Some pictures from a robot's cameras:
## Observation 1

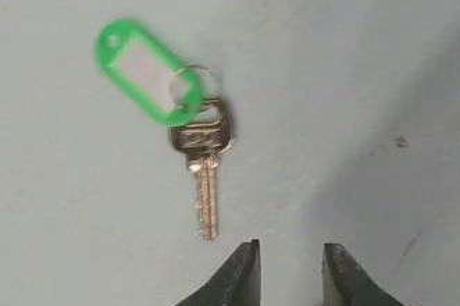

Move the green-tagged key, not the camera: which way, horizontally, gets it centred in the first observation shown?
right

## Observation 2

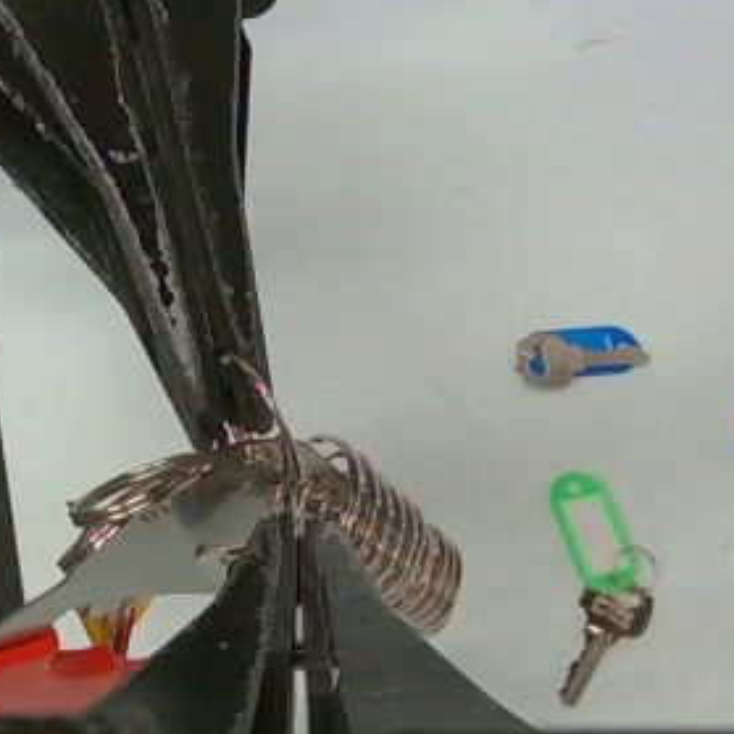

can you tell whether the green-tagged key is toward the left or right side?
right

